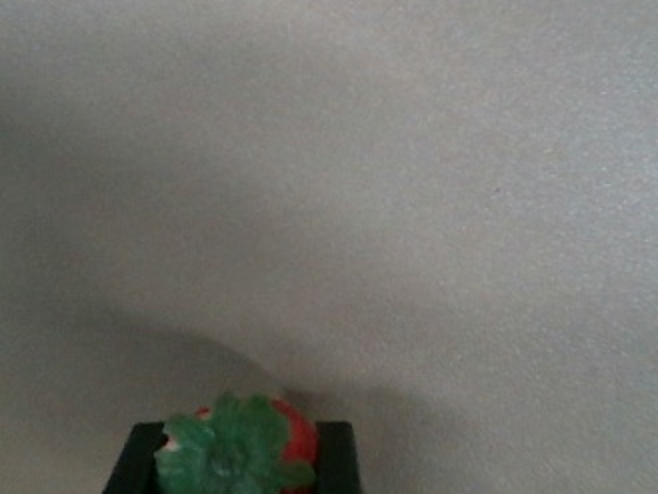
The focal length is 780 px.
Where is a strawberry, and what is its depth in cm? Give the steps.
Position in the image: (237, 459)
Edge pixels: (161, 487), (313, 487)
Apparent size = 313 - 161 = 152 px
Real size ≈ 2.7 cm
Distance from the camera = focal length · real size / apparent size = 780 · 2.7 / 152 = 13.9 cm
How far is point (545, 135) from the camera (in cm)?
16.1
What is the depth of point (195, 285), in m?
0.172
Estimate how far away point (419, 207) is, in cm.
16.5
